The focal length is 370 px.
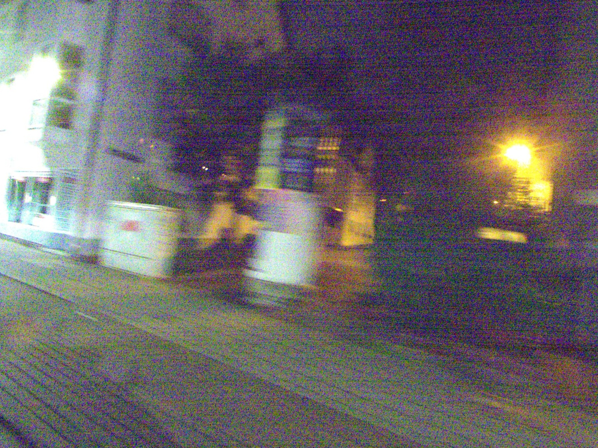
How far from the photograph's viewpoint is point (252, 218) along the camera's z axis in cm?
1431

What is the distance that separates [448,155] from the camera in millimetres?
5497

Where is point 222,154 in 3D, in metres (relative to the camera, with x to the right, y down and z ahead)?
(-2.45, -2.15, 11.86)

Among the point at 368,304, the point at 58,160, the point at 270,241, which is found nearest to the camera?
the point at 270,241

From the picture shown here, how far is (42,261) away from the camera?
9.02 metres

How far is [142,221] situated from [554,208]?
10783mm

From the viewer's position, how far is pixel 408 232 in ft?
18.0

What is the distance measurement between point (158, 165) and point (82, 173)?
2162 millimetres

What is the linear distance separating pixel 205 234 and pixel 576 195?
440 inches

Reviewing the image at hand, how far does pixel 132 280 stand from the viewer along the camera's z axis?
316 inches

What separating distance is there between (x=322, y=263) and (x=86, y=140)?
8.71 m

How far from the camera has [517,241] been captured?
511 centimetres

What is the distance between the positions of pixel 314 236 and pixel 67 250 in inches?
318

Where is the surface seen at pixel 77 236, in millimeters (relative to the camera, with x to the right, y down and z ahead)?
(-5826, 321, 9663)

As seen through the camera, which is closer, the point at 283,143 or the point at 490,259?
the point at 490,259

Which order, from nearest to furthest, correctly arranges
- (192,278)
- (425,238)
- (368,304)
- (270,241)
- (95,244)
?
(425,238), (270,241), (368,304), (192,278), (95,244)

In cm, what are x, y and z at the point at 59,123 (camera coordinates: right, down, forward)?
(-769, -311, 1189)

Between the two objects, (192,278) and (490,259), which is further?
(192,278)

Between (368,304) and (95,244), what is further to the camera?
(95,244)

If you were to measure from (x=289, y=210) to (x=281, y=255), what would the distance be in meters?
0.89

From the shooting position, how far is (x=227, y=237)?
1471cm

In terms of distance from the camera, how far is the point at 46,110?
1036cm

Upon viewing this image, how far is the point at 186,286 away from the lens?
8046 millimetres
